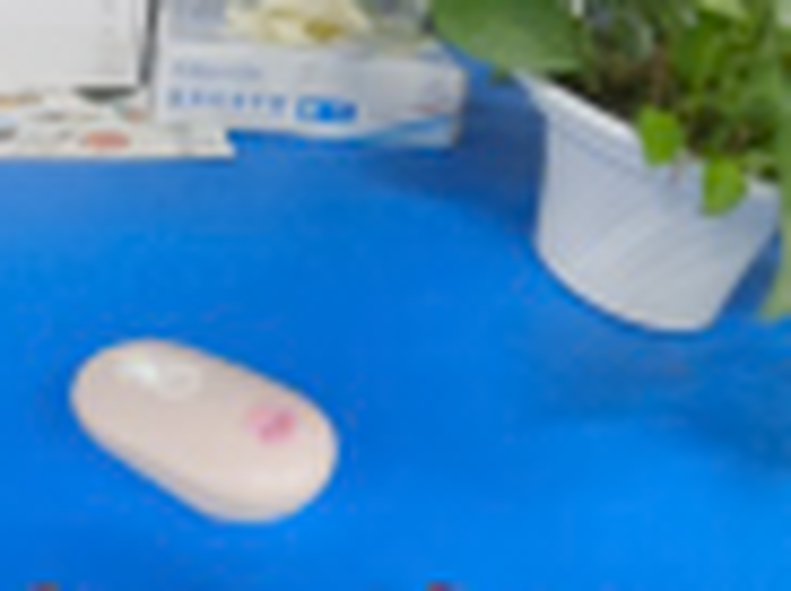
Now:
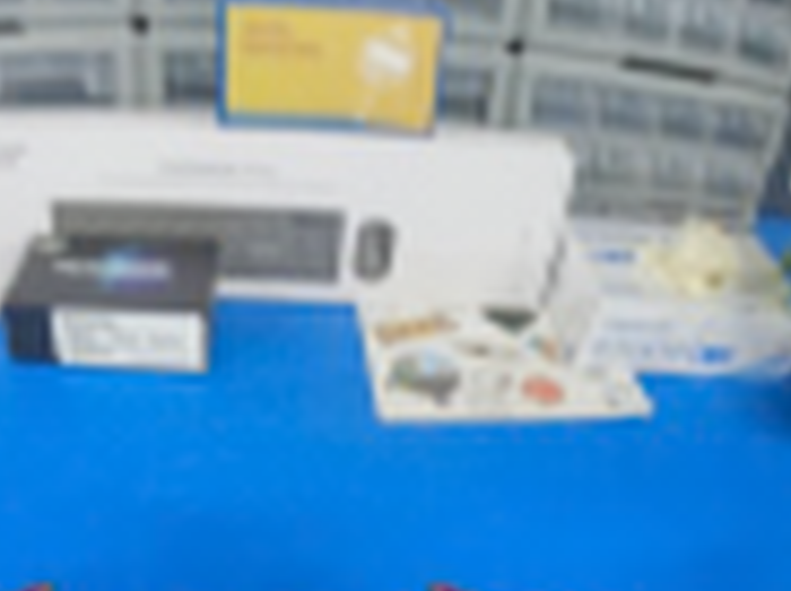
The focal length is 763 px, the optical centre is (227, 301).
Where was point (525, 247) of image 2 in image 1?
[110, 18]
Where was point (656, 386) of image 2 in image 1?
[253, 141]
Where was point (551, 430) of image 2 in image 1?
[109, 172]
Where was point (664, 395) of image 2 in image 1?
[264, 149]
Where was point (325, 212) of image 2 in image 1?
out of view
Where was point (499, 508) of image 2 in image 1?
out of view
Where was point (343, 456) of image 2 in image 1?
out of view
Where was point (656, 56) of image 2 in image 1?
out of view
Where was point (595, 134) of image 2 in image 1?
out of view
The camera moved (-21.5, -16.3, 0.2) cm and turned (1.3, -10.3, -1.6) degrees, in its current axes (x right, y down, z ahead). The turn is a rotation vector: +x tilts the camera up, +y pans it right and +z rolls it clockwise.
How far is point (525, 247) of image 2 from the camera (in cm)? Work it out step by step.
In image 1: (110, 18)
Lens distortion: too large to triangulate
Depth ~ 56.3 cm
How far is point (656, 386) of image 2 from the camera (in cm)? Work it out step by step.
In image 1: (253, 141)
Lens distortion: too large to triangulate
Depth ~ 51.7 cm
